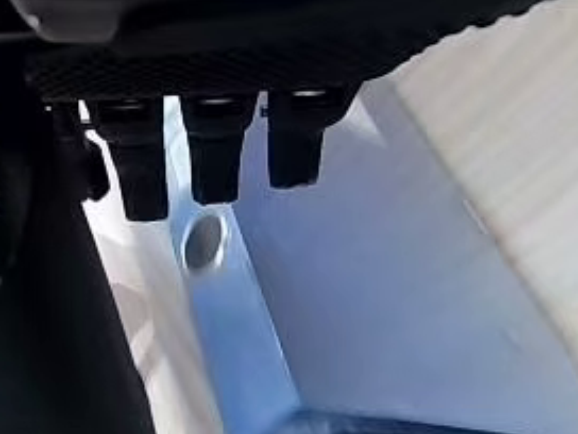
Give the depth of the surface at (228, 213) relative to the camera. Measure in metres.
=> 0.184 metres
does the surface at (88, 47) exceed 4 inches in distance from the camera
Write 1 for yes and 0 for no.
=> 0
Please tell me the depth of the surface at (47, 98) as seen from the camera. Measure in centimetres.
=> 7.5 centimetres
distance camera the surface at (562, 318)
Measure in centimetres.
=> 32.1 centimetres
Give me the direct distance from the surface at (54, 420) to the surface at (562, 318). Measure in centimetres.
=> 29.5 centimetres
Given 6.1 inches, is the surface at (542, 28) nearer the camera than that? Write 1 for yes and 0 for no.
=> 0
